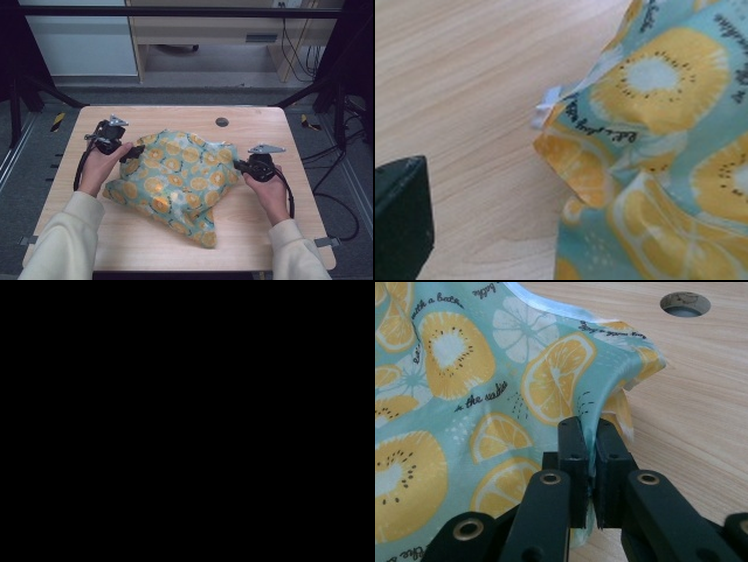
Operator: What's the distance from my viewpoint to the surface at <526, 152>? Give it in cm. No need to be exact.
Robot: Somewhere near 24 cm.
Operator: Along the viewing direction, how far away is the surface at <453, 238>? Give it in cm. No need to be exact.
Robot: Somewhere near 22 cm.
Operator: Compute the depth of the surface at <539, 188> in camera coordinates. Give it in cm. No need to be exact.
Robot: Around 23 cm.
Operator: what is distance of the surface at <401, 26> to the camera
Give it in cm. No need to be exact.
Robot: Roughly 30 cm.
Operator: So is the surface at <494, 151> further from the camera than 17 cm, would you say? Write 1 for yes and 0 for no.
Robot: 1
Operator: Guess how far the surface at <474, 208> is from the lens. Give it in cm. No need to be exact.
Robot: It's 22 cm away.
Operator: please estimate depth for the surface at <480, 138>
Give it in cm. No need to be exact.
Robot: The camera is 25 cm from the surface at <480, 138>.
Operator: Could you tell me how far apart the surface at <480, 138> and the surface at <539, 188> really are? Give it in cm. No need to be exact.
Robot: Roughly 5 cm in a straight line.
